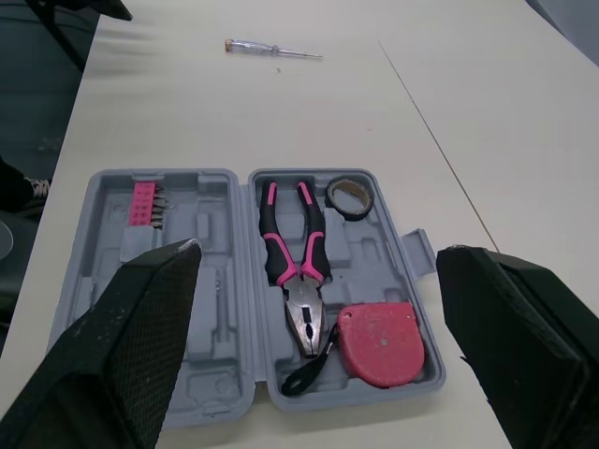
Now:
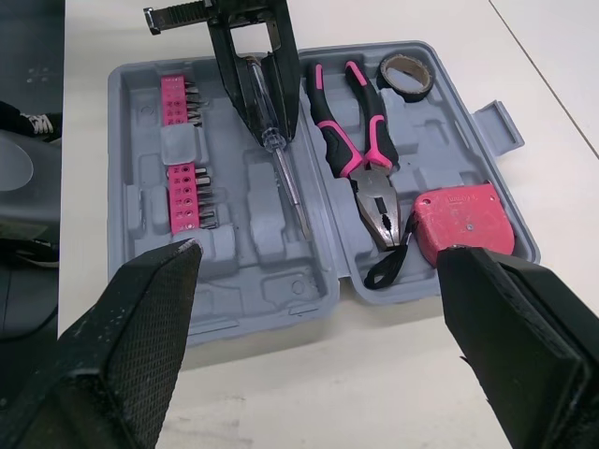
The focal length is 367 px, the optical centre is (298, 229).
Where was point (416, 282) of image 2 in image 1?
[330, 392]
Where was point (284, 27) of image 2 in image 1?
moved
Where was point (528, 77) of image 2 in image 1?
[460, 205]
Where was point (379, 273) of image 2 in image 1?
[298, 379]
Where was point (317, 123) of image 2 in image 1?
[263, 234]
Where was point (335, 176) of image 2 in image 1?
[270, 284]
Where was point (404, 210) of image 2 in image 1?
[330, 320]
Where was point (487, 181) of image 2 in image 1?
[407, 300]
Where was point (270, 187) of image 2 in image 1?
[209, 290]
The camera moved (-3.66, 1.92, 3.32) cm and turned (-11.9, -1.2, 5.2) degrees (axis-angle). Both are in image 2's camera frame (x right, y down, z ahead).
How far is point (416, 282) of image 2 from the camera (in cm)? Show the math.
In image 1: (330, 392)
Lens distortion: small
Corrected for the turn = (330, 392) rotated by (11.9, 1.2, -5.2) degrees = (346, 304)
Shift in x = 346 - 416 = -70 px
Pixels from centre = 346 - 298 = 48 px
Depth = (focal length × move right - pixels from centre × move ahead) / shift = (367 × (-3.66) - 48 × 3.32) / (-70) = (-1343.22 - 159.36) / (-70) = -1502.58 / (-70) = 21.5 cm
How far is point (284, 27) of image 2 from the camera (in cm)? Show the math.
In image 1: it moved, so can't triangulate
Estimated depth ≈ 20.1 cm
